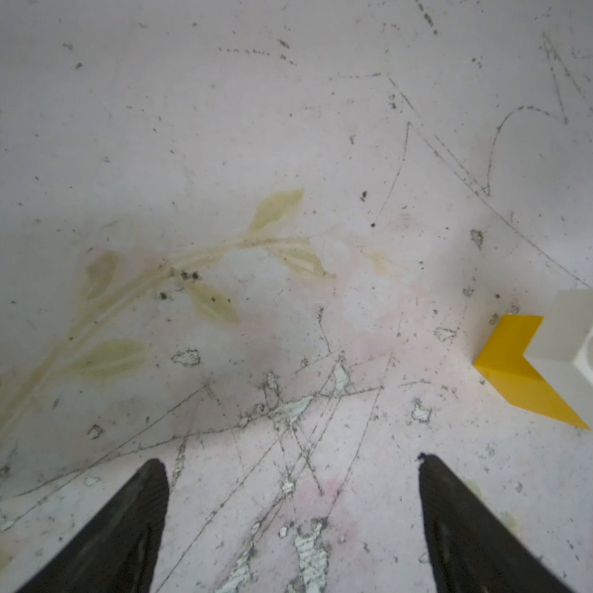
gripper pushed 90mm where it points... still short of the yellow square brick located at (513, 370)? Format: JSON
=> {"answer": false}
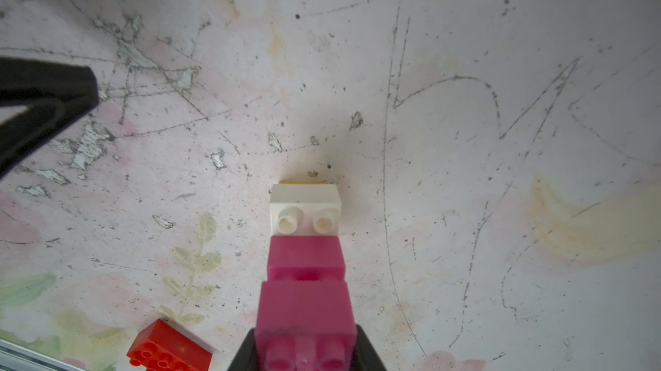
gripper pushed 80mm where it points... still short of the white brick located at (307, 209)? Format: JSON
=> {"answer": false}
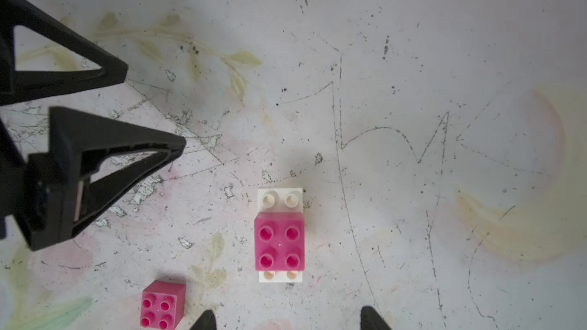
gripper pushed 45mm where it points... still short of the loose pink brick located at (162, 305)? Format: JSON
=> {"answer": true}
